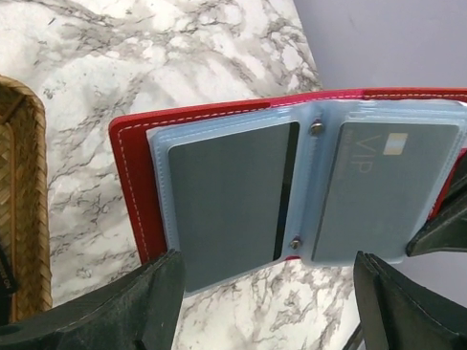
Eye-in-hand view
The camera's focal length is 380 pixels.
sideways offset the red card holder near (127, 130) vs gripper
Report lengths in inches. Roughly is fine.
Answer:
I'd say 2 in to the left.
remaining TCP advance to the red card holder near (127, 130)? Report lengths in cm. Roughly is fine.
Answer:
Around 2 cm to go.
